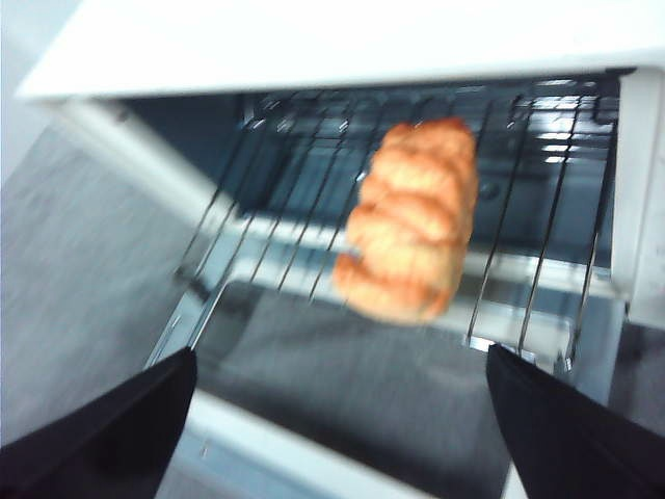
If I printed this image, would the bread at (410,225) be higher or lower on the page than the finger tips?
The bread at (410,225) is higher in the image.
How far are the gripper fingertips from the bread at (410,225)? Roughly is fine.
About 0.10 m straight-line.
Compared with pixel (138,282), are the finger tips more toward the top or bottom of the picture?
The finger tips are nearer the bottom of the picture than pixel (138,282).
